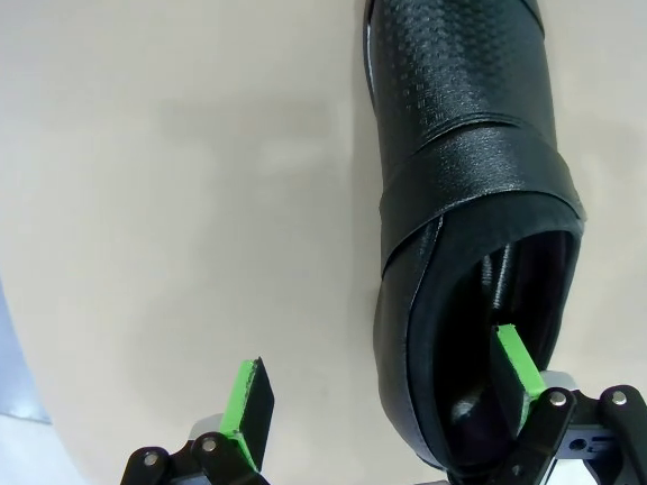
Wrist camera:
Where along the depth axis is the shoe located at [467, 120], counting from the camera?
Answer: 0.114 m
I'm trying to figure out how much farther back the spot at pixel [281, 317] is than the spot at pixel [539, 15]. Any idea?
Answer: 0.068 m
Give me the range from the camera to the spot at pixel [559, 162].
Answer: 0.119 m
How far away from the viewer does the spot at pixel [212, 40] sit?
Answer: 0.169 m
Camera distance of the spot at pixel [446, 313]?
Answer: 0.132 m
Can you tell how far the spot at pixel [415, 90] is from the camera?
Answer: 0.125 m
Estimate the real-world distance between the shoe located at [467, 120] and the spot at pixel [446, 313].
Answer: 0.063 m
